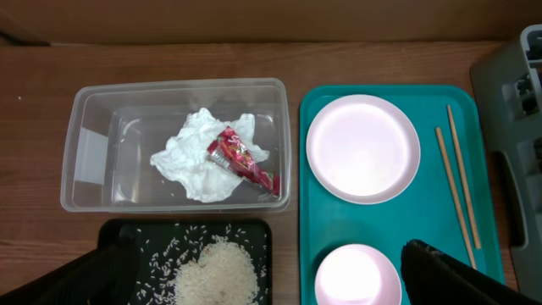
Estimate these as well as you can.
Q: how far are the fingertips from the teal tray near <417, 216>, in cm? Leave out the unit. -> 43.0
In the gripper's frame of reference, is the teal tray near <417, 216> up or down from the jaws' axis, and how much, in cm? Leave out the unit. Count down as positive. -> +21.8
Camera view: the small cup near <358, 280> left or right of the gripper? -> right
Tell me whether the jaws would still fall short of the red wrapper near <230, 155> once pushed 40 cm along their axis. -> no
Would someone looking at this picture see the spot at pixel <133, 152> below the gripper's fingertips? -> no
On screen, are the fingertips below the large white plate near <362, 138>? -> yes
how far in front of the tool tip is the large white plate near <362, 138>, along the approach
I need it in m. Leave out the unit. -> 0.369
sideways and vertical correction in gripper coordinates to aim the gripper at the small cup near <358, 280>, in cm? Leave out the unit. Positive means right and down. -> (+13.3, +28.8)
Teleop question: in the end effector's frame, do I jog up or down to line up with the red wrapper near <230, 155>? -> down
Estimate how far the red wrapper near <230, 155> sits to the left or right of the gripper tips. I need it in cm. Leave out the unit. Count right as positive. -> -6.4
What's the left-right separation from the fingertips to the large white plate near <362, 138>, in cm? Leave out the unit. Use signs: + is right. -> +15.6
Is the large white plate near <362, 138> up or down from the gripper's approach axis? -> down
